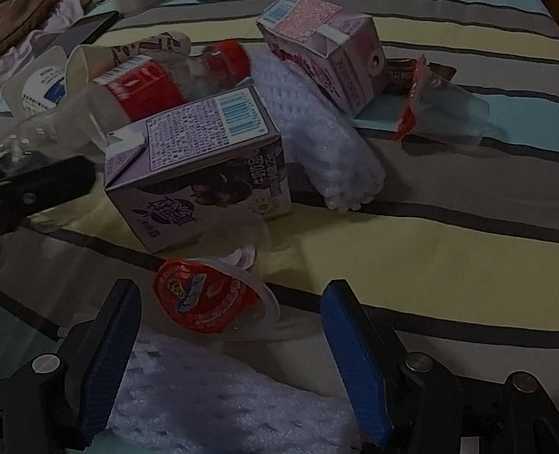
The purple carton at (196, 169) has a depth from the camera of 5.5 in.
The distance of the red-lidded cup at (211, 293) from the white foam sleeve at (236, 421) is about 2.1 in.
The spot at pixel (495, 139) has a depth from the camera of 7.2 in.
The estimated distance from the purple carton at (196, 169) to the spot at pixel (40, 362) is 3.5 in.
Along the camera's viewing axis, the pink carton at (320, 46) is 6.9 in out.
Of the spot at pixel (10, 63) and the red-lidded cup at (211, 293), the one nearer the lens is the red-lidded cup at (211, 293).
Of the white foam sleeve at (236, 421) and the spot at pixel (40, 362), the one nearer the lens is the spot at pixel (40, 362).
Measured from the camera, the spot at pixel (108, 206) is 7.9 in away.
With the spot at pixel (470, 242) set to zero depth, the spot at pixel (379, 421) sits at -3.2 in.
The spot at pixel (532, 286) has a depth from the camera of 5.3 in.
